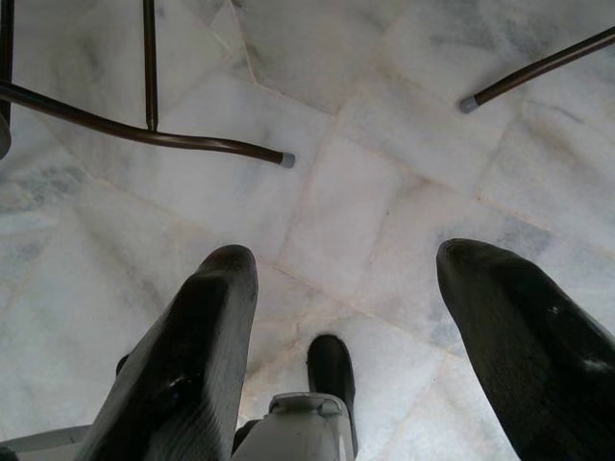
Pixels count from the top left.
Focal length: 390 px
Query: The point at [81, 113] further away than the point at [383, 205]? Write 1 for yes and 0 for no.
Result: 0
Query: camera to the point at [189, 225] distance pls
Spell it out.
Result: Seventy-one centimetres
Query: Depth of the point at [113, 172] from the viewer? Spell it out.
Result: Seventy-four centimetres
